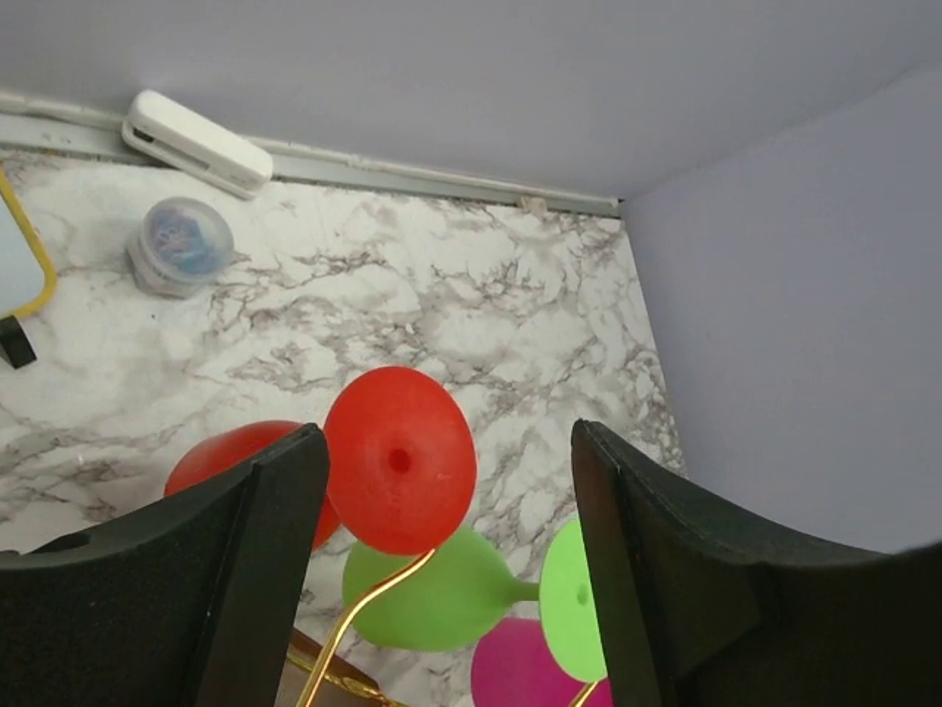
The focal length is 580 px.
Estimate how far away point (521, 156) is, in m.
0.70
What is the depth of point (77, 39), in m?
0.35
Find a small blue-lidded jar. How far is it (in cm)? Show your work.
Position in the image: (181, 246)
Opposite edges: (142, 289), (213, 209)
Size in pixels = sqrt((213 - 142)^2 + (289 - 209)^2) = 107 px
Real size: about 7.6 cm
Distance from the camera = focal length * real size / size in pixels = 580 * 7.6 / 107 = 41.2 cm
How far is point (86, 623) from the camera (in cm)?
5.6
